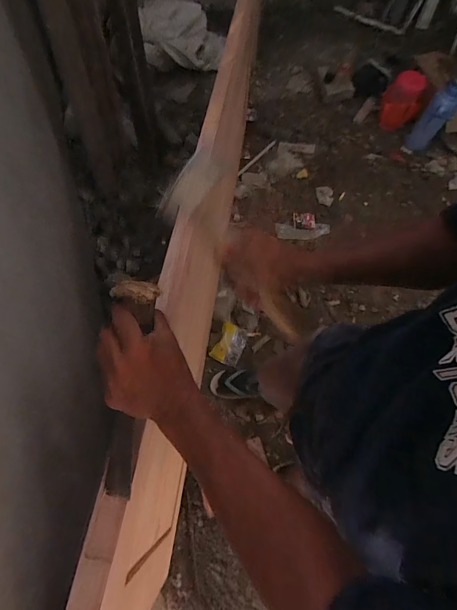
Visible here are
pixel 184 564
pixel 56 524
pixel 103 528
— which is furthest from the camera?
pixel 184 564

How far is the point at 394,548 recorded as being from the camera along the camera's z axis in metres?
0.338

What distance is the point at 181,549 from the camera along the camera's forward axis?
1210 millimetres

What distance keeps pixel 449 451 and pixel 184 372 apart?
0.241m

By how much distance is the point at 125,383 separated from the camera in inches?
13.94

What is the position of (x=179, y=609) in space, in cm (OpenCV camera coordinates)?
(-15.8, 94.0, 113.0)

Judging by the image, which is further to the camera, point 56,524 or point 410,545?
point 56,524

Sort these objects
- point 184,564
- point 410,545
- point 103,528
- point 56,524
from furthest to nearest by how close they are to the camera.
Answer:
point 184,564 → point 56,524 → point 103,528 → point 410,545

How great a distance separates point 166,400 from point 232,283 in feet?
0.517

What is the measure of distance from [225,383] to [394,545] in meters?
1.074

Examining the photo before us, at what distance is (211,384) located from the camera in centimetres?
139.3

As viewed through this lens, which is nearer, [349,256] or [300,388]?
[349,256]

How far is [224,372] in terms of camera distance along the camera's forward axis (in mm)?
1414

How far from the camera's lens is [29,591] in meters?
0.408

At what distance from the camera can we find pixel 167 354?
376 millimetres

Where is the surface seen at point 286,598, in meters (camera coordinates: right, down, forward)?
(0.046, 0.238, 0.299)

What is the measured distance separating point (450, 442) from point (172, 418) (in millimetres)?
244

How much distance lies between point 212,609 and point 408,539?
3.757 ft

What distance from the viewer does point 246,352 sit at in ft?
4.913

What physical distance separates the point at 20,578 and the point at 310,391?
1.384ft

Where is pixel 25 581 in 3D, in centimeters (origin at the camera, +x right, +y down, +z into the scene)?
(-23.3, 31.3, 40.5)

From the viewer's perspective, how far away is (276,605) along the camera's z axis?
0.981 ft
